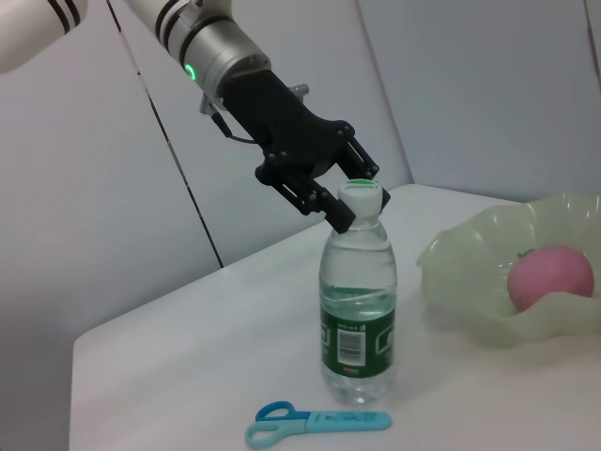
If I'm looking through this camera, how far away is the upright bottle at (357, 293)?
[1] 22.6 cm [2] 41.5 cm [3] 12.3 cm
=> 2
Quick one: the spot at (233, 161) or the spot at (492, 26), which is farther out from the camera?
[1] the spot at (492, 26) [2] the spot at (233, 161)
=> 2
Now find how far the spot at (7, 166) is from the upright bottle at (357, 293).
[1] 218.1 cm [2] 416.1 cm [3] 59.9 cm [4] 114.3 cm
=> 3
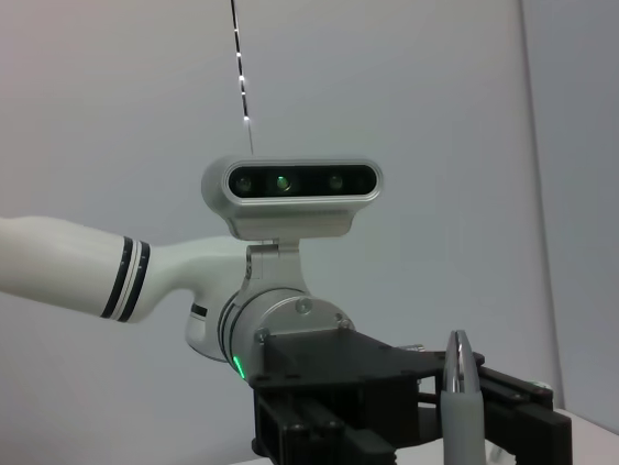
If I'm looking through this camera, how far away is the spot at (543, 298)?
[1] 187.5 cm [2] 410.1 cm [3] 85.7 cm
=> 3
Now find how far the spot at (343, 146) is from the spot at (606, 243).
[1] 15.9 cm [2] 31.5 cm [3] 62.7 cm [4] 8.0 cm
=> 2
